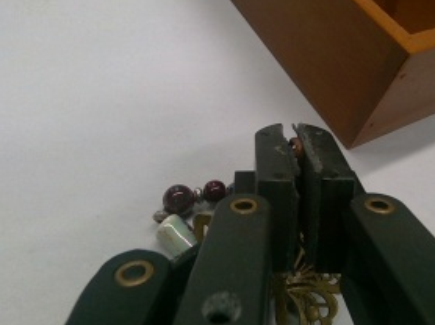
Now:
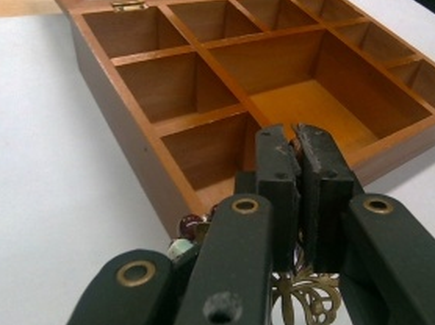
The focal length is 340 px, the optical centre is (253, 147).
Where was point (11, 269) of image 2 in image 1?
[126, 116]
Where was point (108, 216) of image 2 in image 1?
[230, 72]
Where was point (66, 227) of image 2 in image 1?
[182, 79]
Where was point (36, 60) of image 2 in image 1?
out of view
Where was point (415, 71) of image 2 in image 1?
out of view
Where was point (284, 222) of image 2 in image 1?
on the gripper
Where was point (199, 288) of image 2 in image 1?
on the gripper
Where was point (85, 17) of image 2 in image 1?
out of view
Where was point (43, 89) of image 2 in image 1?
out of view
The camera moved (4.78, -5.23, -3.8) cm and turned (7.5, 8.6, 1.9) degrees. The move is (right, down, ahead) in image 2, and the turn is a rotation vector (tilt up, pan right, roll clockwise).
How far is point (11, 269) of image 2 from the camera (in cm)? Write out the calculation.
Match in image 1: (126, 116)
Lens distortion: small
With the camera's turn undone = (126, 116) rotated by (-7.5, -8.6, -1.9) degrees = (64, 165)
Parallax in y = 165 − 269 = -104 px
Pixels from centre = 165 − 147 = 18 px
Depth = (focal length × move down − pixels from centre × move ahead) / parallax = (340 × (-5.23) − 18 × (-3.8)) / (-104) = (-1778.2 − (-68.4)) / (-104) = -1709.8 / (-104) = 16.4 cm
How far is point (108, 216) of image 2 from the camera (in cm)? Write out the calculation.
Match in image 1: (230, 72)
Lens distortion: small
With the camera's turn undone = (230, 72) rotated by (-7.5, -8.6, -1.9) degrees = (177, 118)
Parallax in y = 118 − 216 = -98 px
Pixels from centre = 118 − 147 = -29 px
Depth = (focal length × move down − pixels from centre × move ahead) / parallax = (340 × (-5.23) − (-29) × (-3.8)) / (-98) = (-1778.2 − 110.2) / (-98) = -1888.4 / (-98) = 19.3 cm
